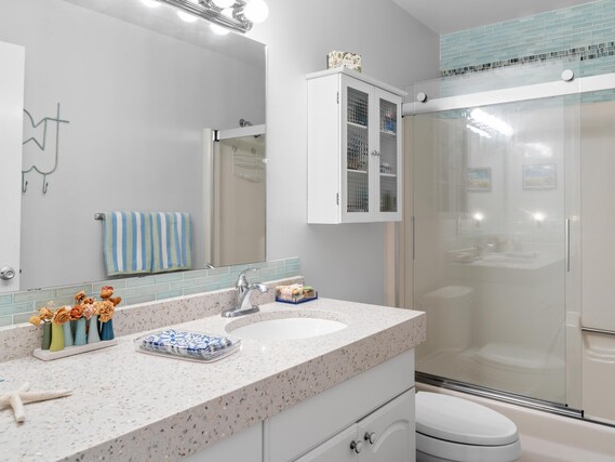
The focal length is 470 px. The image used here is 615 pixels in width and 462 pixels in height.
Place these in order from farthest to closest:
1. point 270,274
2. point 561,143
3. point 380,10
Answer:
point 380,10
point 561,143
point 270,274

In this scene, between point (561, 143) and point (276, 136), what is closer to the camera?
point (276, 136)

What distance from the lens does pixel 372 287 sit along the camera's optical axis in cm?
272

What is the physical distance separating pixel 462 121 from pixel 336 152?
99 cm

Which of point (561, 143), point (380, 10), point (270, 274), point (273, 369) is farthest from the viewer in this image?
point (380, 10)

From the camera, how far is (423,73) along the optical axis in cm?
327

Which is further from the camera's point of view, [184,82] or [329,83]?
[329,83]

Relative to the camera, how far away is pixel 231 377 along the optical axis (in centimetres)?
101

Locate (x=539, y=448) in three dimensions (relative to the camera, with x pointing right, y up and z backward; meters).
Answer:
(1.14, -1.07, -2.30)

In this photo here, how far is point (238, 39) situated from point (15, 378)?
138 centimetres

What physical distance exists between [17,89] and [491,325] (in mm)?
2472

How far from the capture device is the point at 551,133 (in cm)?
240

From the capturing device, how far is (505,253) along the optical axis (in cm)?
257

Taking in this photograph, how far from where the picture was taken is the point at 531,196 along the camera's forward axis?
2.47 metres

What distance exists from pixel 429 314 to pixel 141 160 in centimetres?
198

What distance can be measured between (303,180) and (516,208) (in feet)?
3.97

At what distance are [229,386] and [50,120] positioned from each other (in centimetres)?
87

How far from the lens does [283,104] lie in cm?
203

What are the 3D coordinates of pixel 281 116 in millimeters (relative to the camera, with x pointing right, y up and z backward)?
(-113, 497, -2023)

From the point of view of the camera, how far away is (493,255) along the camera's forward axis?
261cm

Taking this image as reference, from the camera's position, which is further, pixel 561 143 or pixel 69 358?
pixel 561 143

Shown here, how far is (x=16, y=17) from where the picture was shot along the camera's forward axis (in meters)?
1.19

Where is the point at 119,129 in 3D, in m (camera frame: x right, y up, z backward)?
(-0.57, 0.31, -1.41)
